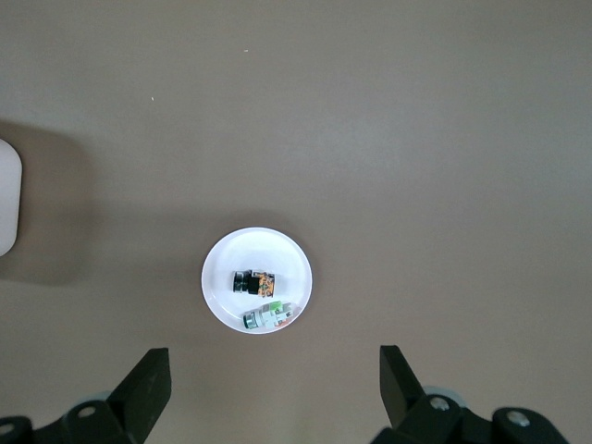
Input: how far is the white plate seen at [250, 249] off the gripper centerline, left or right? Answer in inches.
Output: Around 2.6 in to the left.
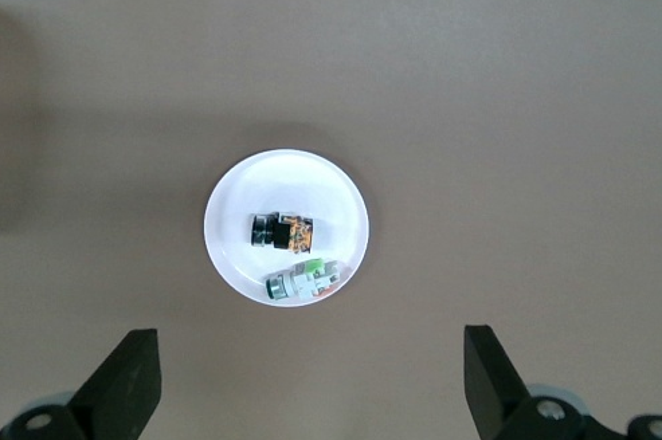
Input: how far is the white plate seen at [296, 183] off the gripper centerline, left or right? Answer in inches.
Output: Around 1.6 in to the left.
